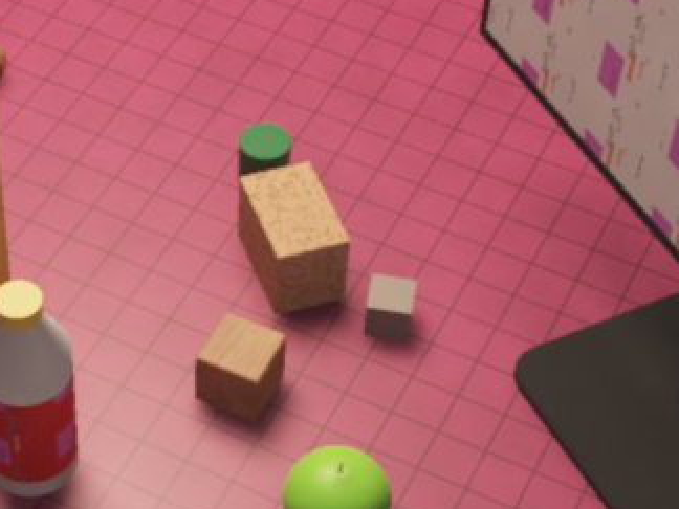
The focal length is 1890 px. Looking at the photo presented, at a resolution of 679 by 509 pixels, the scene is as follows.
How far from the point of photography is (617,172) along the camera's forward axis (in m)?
1.290

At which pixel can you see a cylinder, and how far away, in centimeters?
(263, 149), 143.1 centimeters

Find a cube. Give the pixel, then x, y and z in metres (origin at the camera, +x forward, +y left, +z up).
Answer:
[239,367], at (1.282, 0.067, -0.077)

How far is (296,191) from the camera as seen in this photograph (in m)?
1.372

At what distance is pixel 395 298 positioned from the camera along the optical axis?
1352 mm

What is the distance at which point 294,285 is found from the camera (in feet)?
4.456
